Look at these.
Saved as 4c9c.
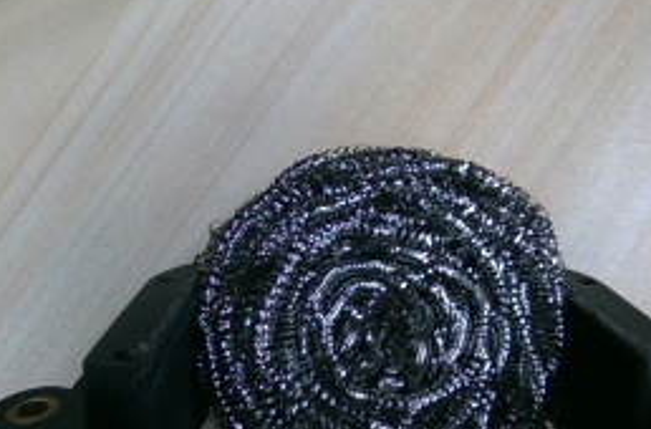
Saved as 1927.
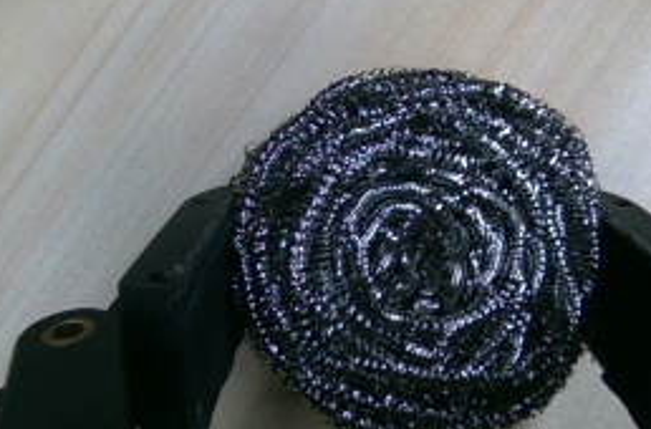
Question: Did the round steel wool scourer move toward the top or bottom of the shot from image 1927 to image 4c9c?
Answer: Bottom

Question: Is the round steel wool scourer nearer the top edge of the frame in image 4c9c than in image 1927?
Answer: No

